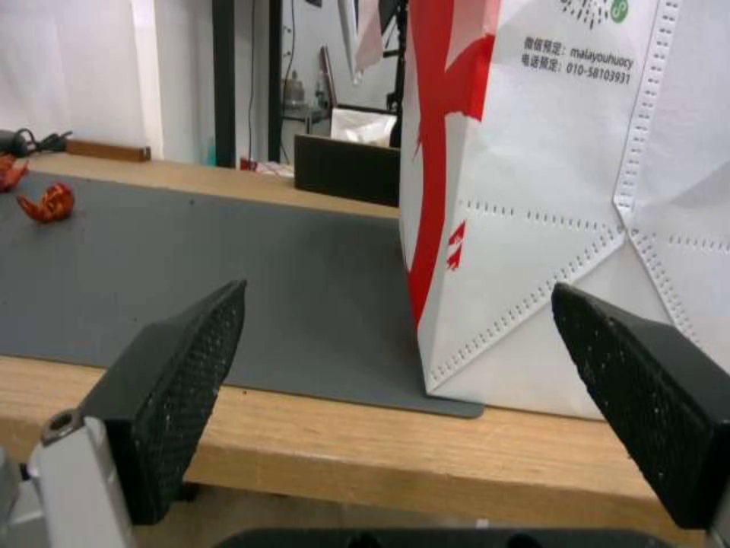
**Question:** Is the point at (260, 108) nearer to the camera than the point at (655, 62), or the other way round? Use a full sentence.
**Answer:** Looking at the point at (655, 62) and the point at (260, 108), the camera sits closer to the point at (655, 62).

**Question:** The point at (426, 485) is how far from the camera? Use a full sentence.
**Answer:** The photo places the point at (426, 485) at a depth of 0.189m.

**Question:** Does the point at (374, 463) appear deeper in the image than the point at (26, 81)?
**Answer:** no

